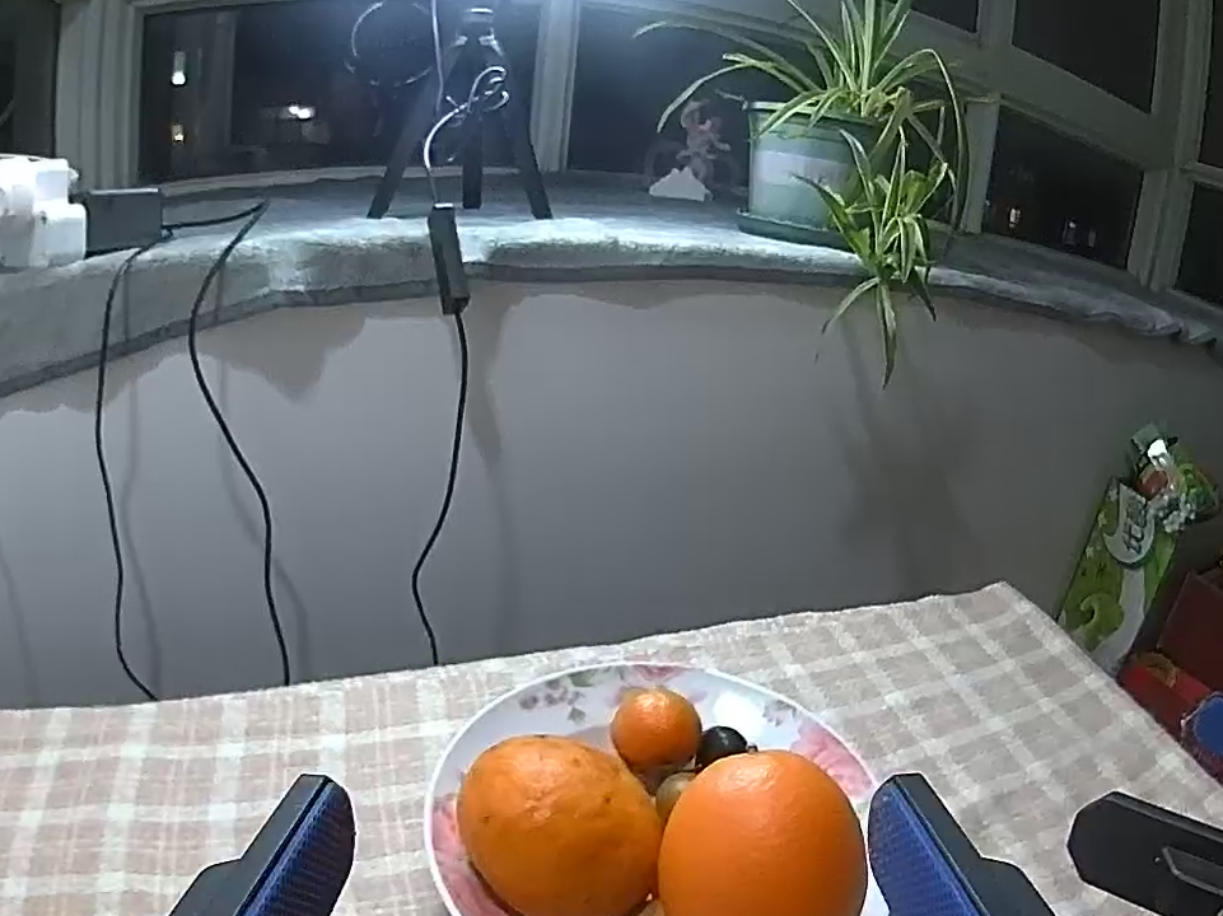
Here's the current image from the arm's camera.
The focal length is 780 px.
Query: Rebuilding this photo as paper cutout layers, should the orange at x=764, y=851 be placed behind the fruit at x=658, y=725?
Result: no
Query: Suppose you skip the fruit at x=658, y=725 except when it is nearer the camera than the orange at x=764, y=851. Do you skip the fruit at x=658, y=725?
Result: yes
